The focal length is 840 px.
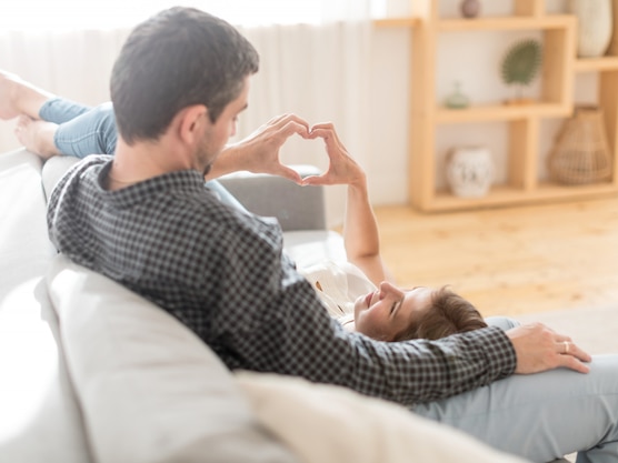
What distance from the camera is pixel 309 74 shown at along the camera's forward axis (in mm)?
3822

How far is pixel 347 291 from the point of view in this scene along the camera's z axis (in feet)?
6.44

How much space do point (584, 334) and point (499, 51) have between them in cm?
197

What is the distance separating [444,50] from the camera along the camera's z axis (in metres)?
4.18

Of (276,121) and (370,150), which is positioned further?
(370,150)

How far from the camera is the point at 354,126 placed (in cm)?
389

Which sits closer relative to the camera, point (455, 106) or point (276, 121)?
point (276, 121)

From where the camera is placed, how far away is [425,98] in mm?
3988

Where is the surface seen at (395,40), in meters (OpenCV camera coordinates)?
(0.42, -0.93, 4.11)

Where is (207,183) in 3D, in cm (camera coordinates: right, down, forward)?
(-24, -11, 197)

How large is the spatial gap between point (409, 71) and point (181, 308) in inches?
127

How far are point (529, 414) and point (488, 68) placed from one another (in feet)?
10.5

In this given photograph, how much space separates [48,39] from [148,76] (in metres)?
2.57

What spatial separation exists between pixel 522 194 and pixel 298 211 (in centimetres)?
195

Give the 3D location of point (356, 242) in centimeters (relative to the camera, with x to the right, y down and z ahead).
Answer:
(12, 3, 216)

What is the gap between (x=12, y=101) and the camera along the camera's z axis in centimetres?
260

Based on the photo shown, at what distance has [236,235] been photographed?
1.12 meters

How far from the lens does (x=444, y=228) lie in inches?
154

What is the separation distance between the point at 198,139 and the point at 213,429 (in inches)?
22.8

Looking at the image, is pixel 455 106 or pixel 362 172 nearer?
pixel 362 172

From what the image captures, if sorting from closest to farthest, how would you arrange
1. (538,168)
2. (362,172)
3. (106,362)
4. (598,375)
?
1. (106,362)
2. (598,375)
3. (362,172)
4. (538,168)

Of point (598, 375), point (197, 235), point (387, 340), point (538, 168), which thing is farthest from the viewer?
point (538, 168)

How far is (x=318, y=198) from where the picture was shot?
2635 mm
